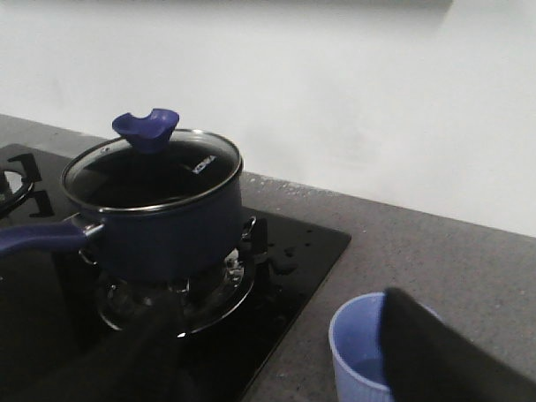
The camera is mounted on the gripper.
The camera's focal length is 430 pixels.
To get farther from the cup, which way should the gripper slide sideways in the camera's view, left or right?
A: left B: right
A: left
If the gripper was sweeping rightward in the camera view to line up with the cup and stopped now, which describes its error, stopped short or overshot?
A: overshot B: stopped short
B: stopped short
